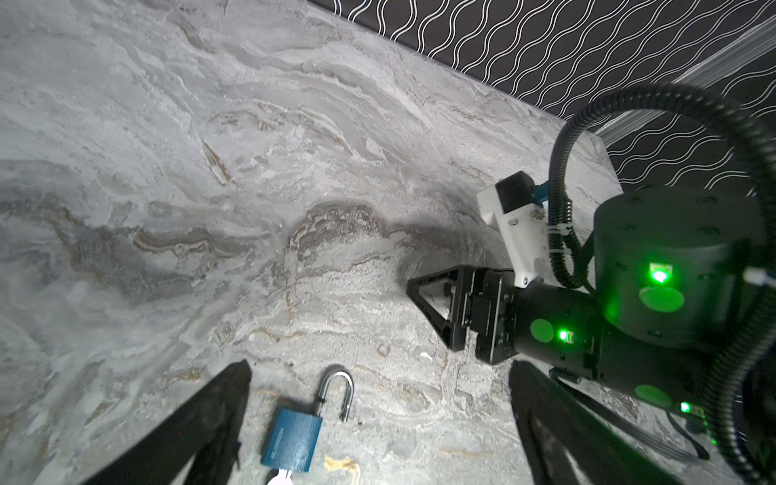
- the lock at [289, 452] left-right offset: left 6.7 centimeters
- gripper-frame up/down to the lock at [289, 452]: down 14.6 centimeters
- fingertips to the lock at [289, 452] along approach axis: 5.1 centimeters
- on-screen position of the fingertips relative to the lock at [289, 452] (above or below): above
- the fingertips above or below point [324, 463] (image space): above
